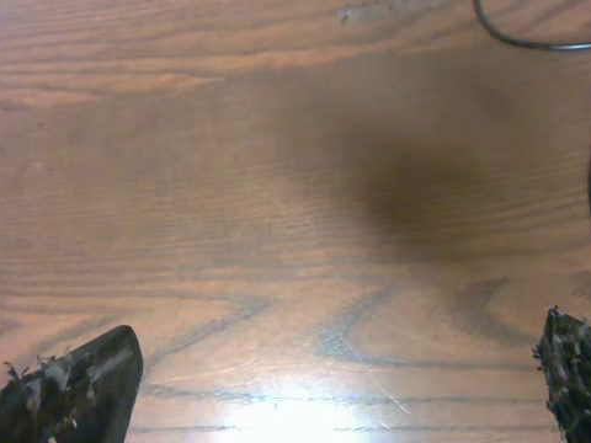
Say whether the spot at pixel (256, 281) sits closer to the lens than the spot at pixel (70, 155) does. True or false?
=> True
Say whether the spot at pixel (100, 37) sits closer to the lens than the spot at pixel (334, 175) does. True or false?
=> False
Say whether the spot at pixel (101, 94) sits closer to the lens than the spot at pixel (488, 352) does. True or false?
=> False
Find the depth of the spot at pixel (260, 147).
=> 31.0cm
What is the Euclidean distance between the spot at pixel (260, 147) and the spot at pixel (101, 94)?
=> 15.0cm
